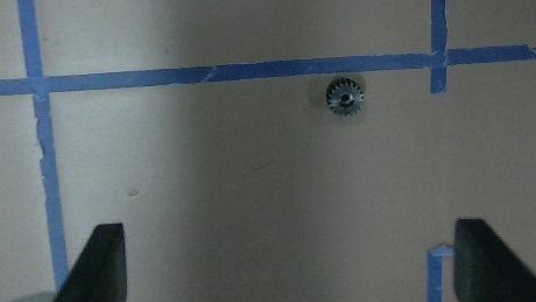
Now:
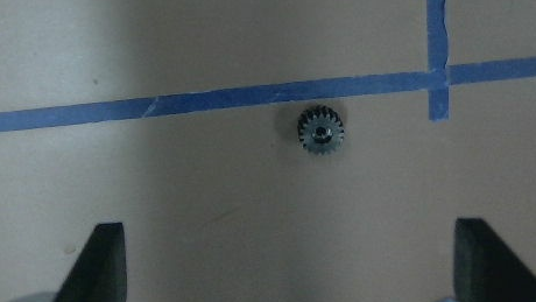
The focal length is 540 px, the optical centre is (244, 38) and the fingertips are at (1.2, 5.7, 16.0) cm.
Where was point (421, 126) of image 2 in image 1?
[424, 98]
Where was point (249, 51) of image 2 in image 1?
[290, 31]
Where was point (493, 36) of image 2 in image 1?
[482, 27]
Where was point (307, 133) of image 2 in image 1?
[334, 98]
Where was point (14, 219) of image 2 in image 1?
[90, 165]
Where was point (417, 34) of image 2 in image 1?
[423, 23]
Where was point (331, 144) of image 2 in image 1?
[353, 107]
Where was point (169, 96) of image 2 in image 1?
[224, 65]
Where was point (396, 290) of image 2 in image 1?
[400, 236]
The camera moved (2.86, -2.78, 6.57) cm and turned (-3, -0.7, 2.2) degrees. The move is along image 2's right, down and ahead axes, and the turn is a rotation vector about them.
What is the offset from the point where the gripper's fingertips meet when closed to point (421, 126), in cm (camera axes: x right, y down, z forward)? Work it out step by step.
Match in image 1: (424, 98)
Lens distortion: small
With the camera's turn undone = (424, 98) rotated by (3, 0.7, -2.2) degrees = (432, 63)
Disparity in y = 63 - 126 = -63 px
Pixels from centre = 63 - 38 = 25 px
Depth = (focal length * move down - pixels from centre * move ahead) / disparity = (540 * (-2.78) - 25 * 6.57) / (-63) = (-1501.2 - 164.25) / (-63) = -1665.45 / (-63) = 26.4 cm
Right of the camera = (x - centre x) * depth / focal length = (421 - 244) * 26.4 / 540 = 8.7 cm
Down from the camera = (y - centre y) * depth / focal length = (126 - 38) * 26.4 / 540 = 4.3 cm
Offset = (right, down, depth) - fingertips = (8.7, 4.3, 26.4) - (1.2, 5.7, 16.0) = (7.5, -1.4, 10.4) cm
If I closed now, would that point be between the fingertips? no
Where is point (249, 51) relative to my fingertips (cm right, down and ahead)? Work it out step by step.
Match in image 1: (290, 31)
Lens distortion: small
With the camera's turn undone = (290, 31) rotated by (3, 0.7, -2.2) degrees = (296, 1)
Disparity in y = 1 - 51 = -50 px
Pixels from centre = 1 - 38 = -37 px
Depth = (focal length * move down - pixels from centre * move ahead) / disparity = (540 * (-2.78) - (-37) * 6.57) / (-50) = (-1501.2 - (-243.09)) / (-50) = -1258.11 / (-50) = 25.2 cm
Right of the camera = (x - centre x) * depth / focal length = (249 - 244) * 25.2 / 540 = 0.2 cm
Down from the camera = (y - centre y) * depth / focal length = (51 - 38) * 25.2 / 540 = 0.6 cm
Offset = (right, down, depth) - fingertips = (0.2, 0.6, 25.2) - (1.2, 5.7, 16.0) = (-1.0, -5.1, 9.2) cm
If I closed now, would that point be between the fingertips? no
